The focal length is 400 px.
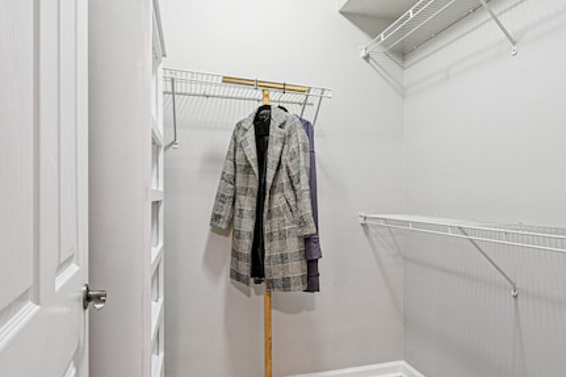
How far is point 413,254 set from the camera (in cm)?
225

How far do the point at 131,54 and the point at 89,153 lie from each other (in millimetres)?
285

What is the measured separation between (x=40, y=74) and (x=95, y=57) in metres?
0.57

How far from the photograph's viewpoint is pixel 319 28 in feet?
7.51

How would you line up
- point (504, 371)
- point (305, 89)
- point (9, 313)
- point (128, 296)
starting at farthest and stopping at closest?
point (305, 89)
point (504, 371)
point (128, 296)
point (9, 313)

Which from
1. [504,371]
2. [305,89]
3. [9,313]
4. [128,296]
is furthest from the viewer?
[305,89]

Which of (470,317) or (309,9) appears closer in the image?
(470,317)

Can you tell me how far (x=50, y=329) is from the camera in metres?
0.64

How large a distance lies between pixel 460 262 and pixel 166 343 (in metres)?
1.54

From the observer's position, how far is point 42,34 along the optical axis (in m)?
0.61

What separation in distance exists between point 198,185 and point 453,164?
4.32 ft

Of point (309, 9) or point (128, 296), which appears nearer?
point (128, 296)

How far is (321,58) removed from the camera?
7.50ft

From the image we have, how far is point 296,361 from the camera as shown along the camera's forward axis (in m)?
2.21

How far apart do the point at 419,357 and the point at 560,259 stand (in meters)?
1.14

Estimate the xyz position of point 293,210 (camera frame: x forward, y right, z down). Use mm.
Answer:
(1862, 59, 106)

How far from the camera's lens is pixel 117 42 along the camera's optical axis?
1.12 meters

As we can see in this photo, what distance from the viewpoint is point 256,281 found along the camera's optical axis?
1.97m

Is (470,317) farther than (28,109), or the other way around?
(470,317)

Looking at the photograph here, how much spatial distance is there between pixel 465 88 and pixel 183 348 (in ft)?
6.31

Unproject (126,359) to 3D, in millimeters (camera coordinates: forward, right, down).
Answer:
(1115, -413, 462)

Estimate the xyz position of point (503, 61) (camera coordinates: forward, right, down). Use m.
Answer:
(1.58, 0.93, -0.53)

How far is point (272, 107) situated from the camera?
1966 mm
